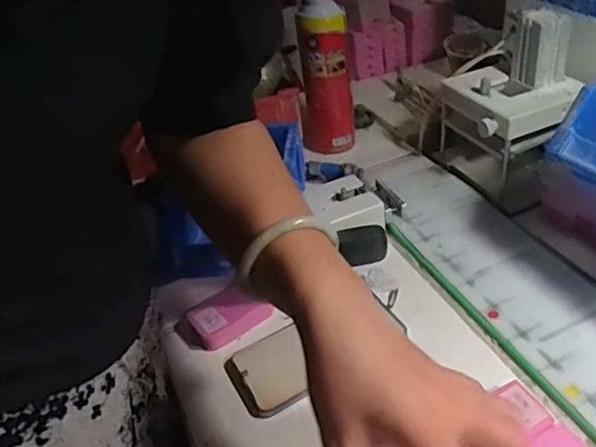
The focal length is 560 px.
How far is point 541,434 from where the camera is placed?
39.1cm

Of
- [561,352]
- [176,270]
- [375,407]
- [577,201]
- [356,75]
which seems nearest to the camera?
[375,407]

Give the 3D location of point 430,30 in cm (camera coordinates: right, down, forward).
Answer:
(23.2, -33.8, 95.9)

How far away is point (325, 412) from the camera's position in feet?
0.98

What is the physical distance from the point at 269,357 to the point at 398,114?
21.68 inches

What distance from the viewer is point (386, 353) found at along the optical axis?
29.9 cm

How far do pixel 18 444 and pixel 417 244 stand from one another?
1.280 ft

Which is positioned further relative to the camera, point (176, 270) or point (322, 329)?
point (176, 270)

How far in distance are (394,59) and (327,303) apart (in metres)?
0.75

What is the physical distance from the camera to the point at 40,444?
35.5 centimetres

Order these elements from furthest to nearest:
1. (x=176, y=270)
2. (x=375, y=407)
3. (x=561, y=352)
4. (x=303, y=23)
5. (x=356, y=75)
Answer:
(x=356, y=75), (x=303, y=23), (x=176, y=270), (x=561, y=352), (x=375, y=407)

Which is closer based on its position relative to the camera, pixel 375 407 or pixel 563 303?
pixel 375 407

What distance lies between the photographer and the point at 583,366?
0.44 m

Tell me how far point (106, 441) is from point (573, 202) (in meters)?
0.50

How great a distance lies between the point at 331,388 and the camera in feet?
0.95

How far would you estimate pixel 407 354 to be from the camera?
0.30 m

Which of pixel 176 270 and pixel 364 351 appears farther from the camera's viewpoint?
pixel 176 270

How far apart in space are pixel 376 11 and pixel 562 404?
28.26 inches

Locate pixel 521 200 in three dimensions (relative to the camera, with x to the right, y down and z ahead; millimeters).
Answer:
(261, -27, 634)

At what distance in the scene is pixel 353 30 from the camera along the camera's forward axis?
3.047 feet

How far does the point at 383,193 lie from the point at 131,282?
34.8 cm

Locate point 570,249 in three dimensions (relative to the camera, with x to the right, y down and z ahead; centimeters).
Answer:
(28.2, 2.8, 55.9)

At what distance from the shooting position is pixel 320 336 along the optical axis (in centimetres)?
30.2
